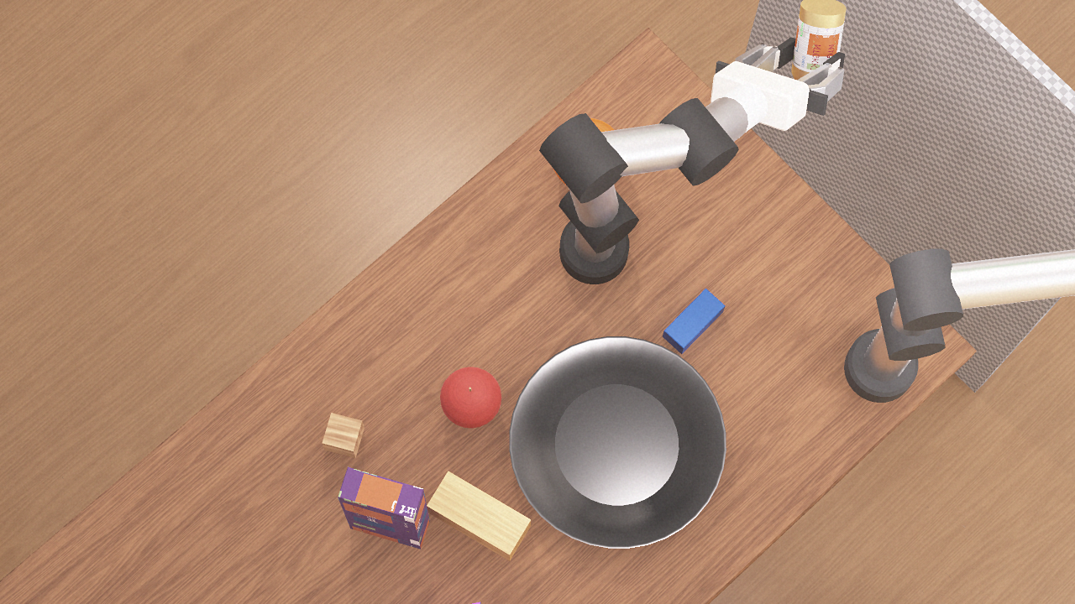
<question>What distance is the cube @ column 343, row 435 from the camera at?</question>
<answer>2.24 metres</answer>
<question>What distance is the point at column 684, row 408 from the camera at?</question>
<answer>2.29 metres</answer>
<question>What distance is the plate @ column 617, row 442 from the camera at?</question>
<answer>2.28 metres</answer>
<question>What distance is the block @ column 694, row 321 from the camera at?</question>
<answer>2.30 metres</answer>
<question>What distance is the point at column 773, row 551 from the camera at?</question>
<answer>3.07 metres</answer>
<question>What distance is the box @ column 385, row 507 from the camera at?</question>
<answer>2.08 metres</answer>
